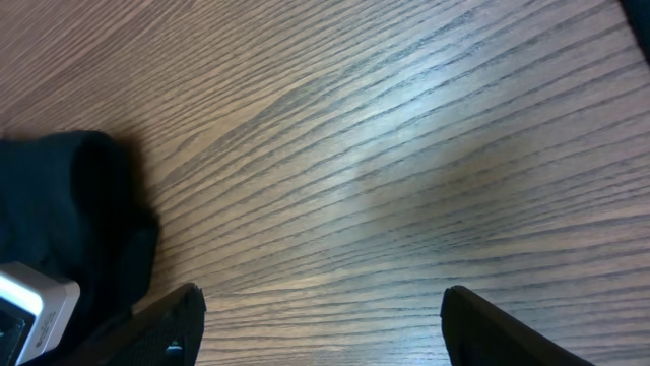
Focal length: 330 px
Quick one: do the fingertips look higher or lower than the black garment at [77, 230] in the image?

Lower.

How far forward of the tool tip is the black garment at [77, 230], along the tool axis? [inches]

4.4 inches.

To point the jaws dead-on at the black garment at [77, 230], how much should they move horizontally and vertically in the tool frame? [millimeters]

163 millimeters to the left and 48 millimeters down.

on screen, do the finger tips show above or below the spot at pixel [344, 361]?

Above.

